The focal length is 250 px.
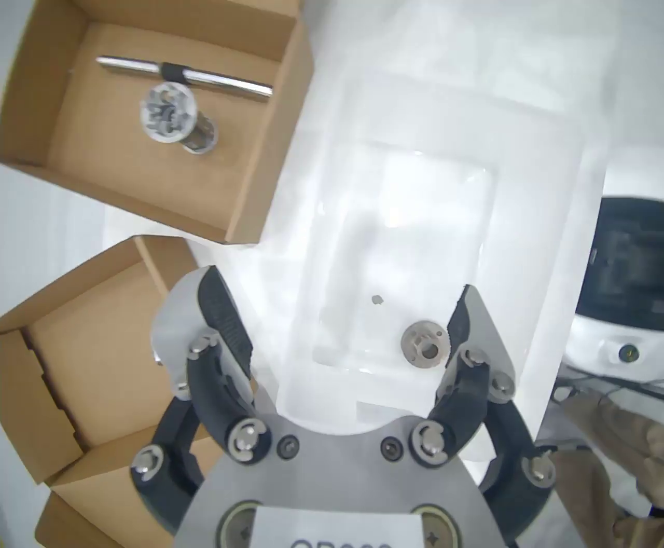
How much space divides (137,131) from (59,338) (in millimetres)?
296

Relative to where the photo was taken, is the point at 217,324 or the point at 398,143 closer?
the point at 217,324

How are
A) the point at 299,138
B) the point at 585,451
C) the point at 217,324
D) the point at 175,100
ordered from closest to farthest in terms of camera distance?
the point at 217,324, the point at 175,100, the point at 299,138, the point at 585,451

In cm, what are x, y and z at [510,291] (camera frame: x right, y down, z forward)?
(21.3, 1.8, 28.2)

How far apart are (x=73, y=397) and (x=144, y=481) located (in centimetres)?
43.3

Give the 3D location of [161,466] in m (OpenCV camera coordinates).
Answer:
(-0.046, 0.053, 0.065)

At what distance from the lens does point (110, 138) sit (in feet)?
0.932

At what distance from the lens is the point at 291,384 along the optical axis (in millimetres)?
307

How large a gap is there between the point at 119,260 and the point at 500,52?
19.30 inches

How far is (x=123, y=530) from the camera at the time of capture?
0.968 ft

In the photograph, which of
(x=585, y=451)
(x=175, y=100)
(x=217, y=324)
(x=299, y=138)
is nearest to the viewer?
(x=217, y=324)

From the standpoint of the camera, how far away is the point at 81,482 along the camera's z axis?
0.262 meters

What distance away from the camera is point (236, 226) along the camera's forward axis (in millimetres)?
231

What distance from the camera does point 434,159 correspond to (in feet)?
0.889

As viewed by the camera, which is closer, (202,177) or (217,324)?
(217,324)

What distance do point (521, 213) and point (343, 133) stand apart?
22.0 cm

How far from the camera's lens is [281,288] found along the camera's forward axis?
297 millimetres

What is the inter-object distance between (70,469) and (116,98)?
49.0 cm

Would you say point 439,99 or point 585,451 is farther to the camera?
point 585,451

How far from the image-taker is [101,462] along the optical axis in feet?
0.942

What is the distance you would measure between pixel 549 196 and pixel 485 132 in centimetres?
10.3

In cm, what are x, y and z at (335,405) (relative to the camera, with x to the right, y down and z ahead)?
(1.0, 16.2, 30.9)

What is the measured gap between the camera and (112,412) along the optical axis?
1.065 feet
